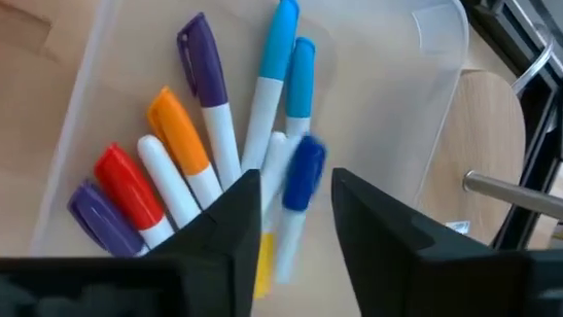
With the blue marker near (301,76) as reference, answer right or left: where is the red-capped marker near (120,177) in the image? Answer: Left
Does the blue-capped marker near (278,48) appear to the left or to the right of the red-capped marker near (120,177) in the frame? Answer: Right
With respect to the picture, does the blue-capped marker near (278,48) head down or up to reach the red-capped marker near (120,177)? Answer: Down
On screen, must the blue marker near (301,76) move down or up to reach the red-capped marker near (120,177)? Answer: Down
